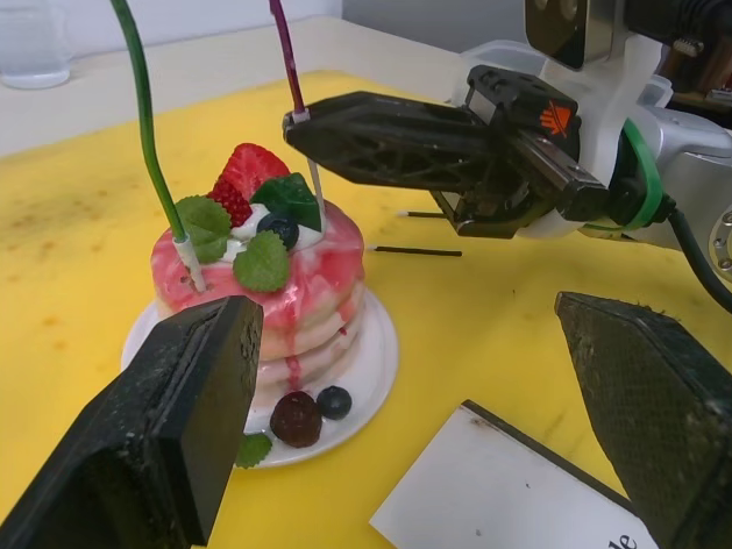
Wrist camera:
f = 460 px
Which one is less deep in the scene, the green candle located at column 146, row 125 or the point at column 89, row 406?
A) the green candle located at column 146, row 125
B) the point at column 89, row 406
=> B) the point at column 89, row 406
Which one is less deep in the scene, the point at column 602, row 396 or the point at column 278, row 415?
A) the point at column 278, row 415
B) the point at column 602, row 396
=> B) the point at column 602, row 396
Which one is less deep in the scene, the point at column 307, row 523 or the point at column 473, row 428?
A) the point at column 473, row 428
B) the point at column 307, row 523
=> B) the point at column 307, row 523
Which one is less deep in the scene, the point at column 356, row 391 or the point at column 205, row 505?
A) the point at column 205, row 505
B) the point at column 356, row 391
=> A) the point at column 205, row 505
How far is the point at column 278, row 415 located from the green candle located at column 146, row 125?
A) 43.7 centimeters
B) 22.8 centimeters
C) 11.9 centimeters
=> C) 11.9 centimeters
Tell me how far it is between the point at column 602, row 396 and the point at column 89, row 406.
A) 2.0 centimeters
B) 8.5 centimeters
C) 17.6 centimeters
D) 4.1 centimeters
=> B) 8.5 centimeters
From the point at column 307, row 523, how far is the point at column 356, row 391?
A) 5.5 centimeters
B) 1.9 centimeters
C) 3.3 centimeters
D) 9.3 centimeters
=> A) 5.5 centimeters
